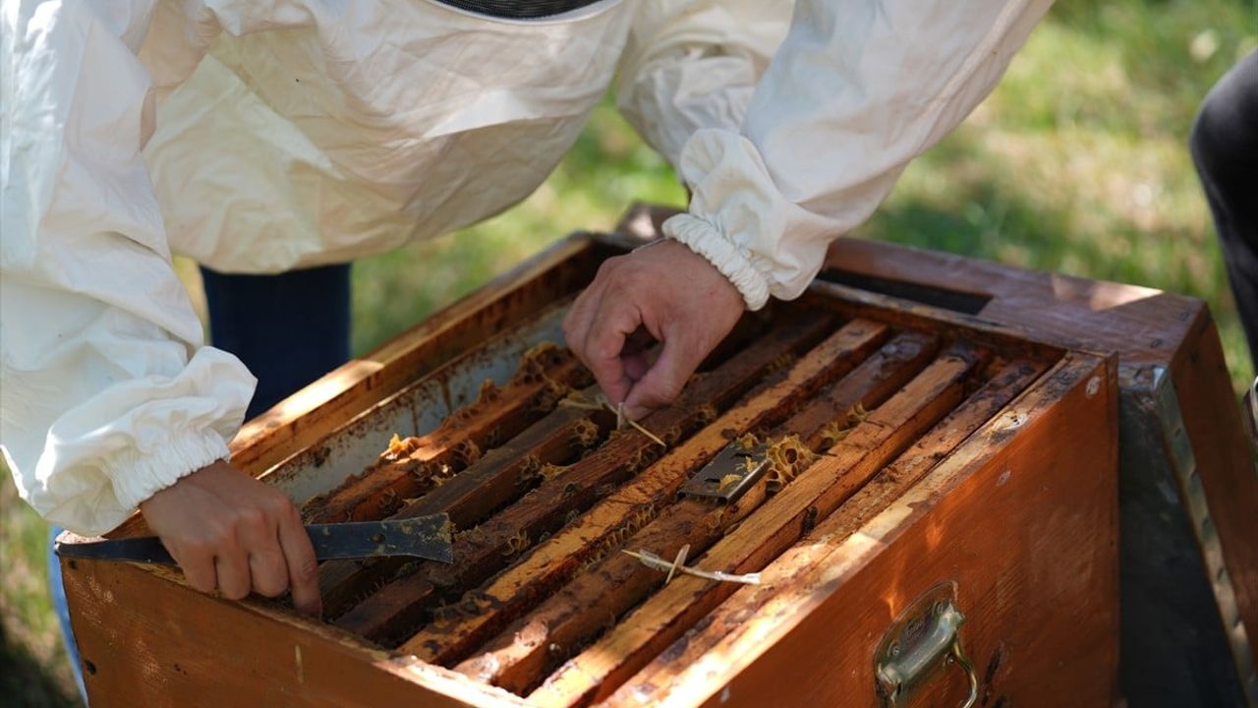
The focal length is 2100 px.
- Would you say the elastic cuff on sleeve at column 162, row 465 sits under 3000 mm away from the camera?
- yes
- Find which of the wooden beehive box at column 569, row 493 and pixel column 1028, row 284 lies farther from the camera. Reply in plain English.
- I'd go with pixel column 1028, row 284.
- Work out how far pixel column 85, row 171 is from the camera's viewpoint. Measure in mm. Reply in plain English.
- About 1178 mm.
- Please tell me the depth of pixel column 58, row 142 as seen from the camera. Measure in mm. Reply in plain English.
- The camera is 1171 mm from pixel column 58, row 142.
